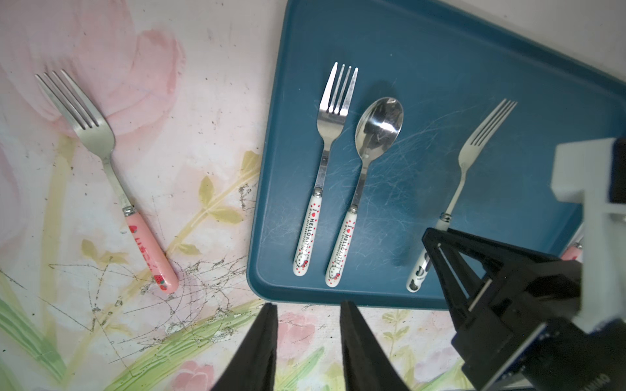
Query: To set a cup down right next to the pink-handled fork near (x=105, y=149), which side of the image should it go on, right or left?
A: left
B: right
Result: A
Query: If the pink-handled fork near (x=105, y=149) slides left in the image, does the sideways gap between it and the white-handled fork near (x=321, y=175) get smaller?
A: yes
B: no
Result: B
Query: Would nudging the camera rightward bring the blue tray near (x=439, y=67) closer to the middle of the view?
A: no
B: yes
Result: B
Query: If the robot was trying to centre the blue tray near (x=439, y=67), did its aim overshoot to the left?
A: yes
B: no
Result: A
